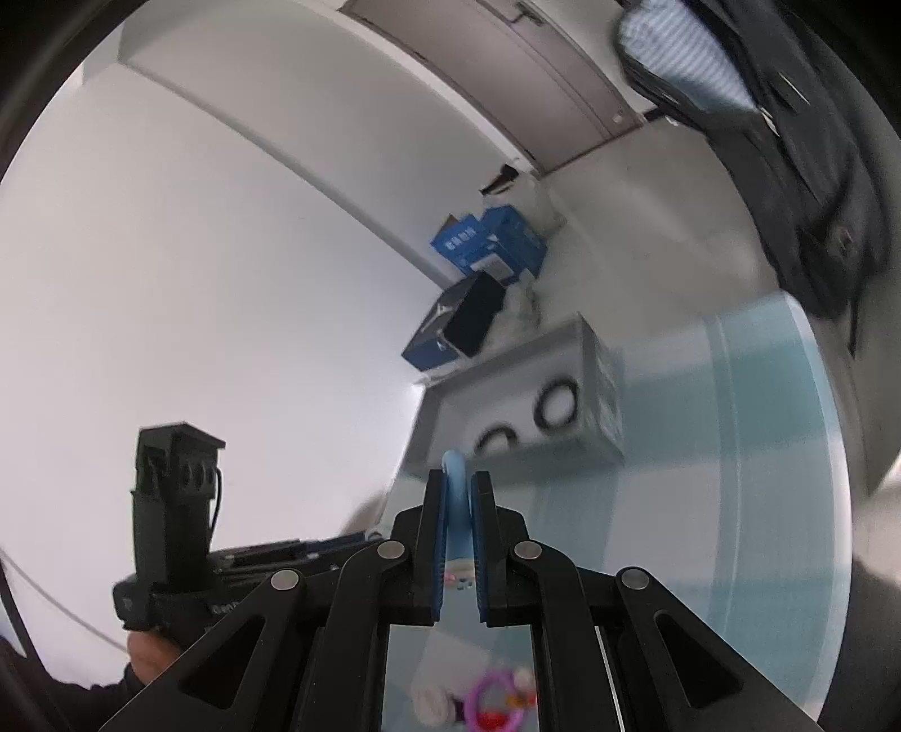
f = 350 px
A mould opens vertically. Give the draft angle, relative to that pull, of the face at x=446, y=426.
2°

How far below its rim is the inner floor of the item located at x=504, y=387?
5.6 centimetres

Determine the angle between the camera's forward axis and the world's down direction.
65°

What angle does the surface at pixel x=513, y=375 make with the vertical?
9°

